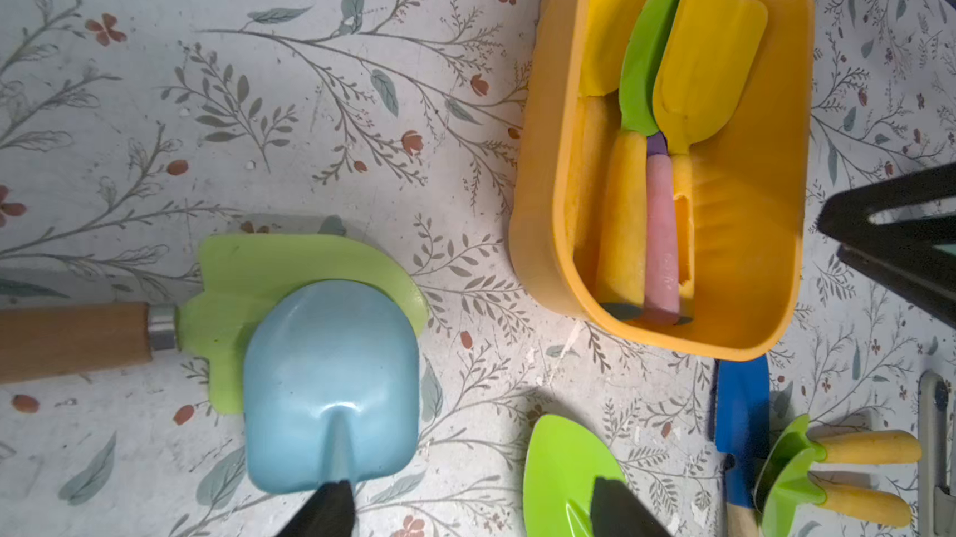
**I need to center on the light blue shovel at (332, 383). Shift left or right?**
left

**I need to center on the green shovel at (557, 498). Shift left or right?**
right

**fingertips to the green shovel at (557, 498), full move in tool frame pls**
Right: 2.1 inches; down: 4.3 inches; forward: 3.1 inches

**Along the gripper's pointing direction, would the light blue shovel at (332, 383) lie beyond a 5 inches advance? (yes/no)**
No

